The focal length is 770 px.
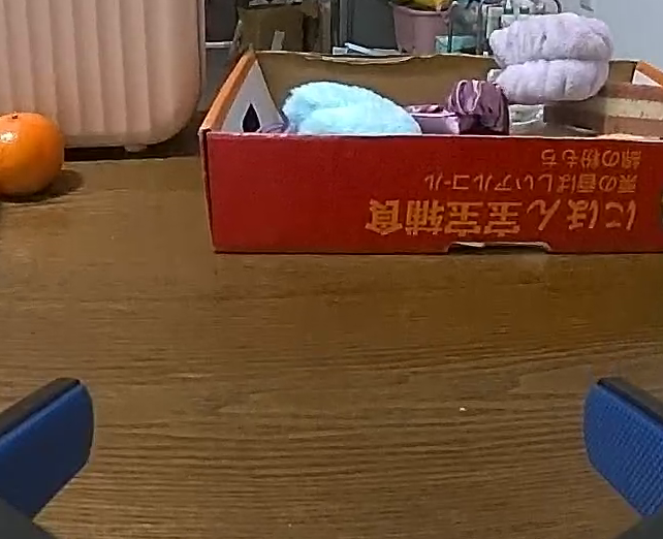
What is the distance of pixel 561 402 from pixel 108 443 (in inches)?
7.12

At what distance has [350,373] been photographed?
12.96 inches

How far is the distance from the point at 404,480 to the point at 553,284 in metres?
0.172

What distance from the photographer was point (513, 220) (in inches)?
16.36

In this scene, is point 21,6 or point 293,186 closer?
point 293,186

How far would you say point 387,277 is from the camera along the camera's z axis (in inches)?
16.00

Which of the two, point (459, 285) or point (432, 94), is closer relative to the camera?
point (459, 285)

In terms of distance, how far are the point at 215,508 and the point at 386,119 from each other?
258 mm

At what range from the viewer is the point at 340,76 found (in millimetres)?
600

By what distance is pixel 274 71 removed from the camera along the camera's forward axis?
0.600 meters

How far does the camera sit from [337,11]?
10.466ft

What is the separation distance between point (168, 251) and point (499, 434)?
8.77 inches

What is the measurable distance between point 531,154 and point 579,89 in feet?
0.199

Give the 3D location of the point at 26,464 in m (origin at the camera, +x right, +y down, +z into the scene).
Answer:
(-0.048, 0.031, 0.112)

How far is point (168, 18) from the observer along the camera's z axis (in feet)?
1.721

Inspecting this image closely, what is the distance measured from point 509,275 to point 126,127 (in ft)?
1.015

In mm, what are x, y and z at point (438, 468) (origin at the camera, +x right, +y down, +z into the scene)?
(38, 73, 273)

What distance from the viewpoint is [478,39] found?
6.994 ft

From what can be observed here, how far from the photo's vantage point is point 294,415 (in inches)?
11.92

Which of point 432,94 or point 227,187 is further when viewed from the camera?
point 432,94

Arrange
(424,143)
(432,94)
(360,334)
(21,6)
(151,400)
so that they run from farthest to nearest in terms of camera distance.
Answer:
1. (432,94)
2. (21,6)
3. (424,143)
4. (360,334)
5. (151,400)

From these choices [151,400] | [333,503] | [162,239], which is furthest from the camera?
[162,239]

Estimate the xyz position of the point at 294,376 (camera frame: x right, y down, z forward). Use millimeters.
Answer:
(-15, 45, 325)
